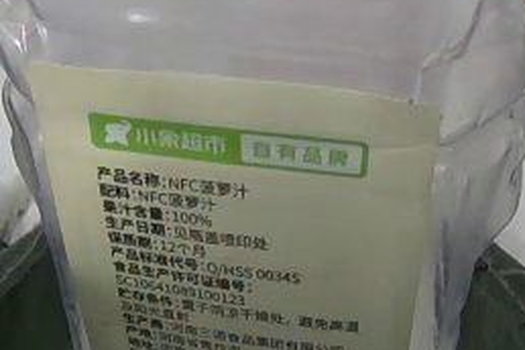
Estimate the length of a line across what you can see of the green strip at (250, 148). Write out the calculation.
Physical size ≈ 3.5 cm
Edge pixels: (90, 131), (367, 161)
Size in the image = √((367 - 90)² + (161 - 131)²) = 279 px
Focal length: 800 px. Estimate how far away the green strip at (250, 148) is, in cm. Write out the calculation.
Distance = focal length · physical size / size in the image = 800 · 3.5 / 279 = 10.0 cm
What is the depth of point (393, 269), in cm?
10.7
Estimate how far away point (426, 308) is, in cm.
11.5
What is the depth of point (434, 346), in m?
0.122
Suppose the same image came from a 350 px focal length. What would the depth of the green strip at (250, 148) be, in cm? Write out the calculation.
Distance = focal length · physical size / size in the image = 350 · 3.5 / 279 = 4.4 cm
